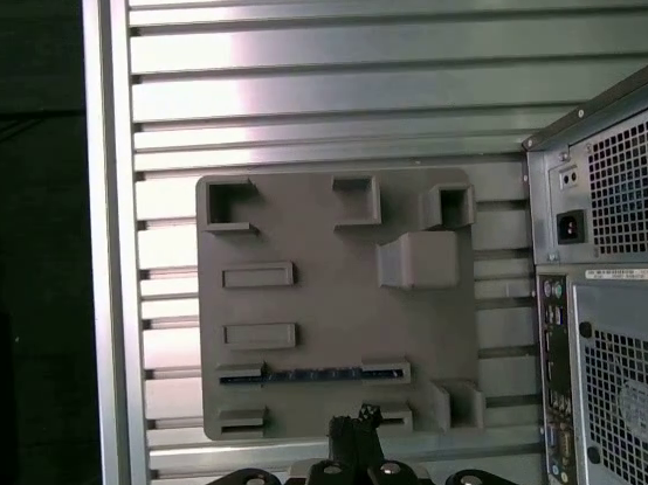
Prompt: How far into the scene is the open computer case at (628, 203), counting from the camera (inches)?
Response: 10.8 inches

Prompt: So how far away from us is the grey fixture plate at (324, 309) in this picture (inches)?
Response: 14.2 inches

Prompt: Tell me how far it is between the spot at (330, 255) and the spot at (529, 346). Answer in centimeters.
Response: 17.9 centimeters

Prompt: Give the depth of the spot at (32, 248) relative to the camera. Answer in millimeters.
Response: 1158 millimeters

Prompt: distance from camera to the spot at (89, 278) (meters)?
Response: 1.150 meters

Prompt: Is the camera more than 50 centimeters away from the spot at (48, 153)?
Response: yes

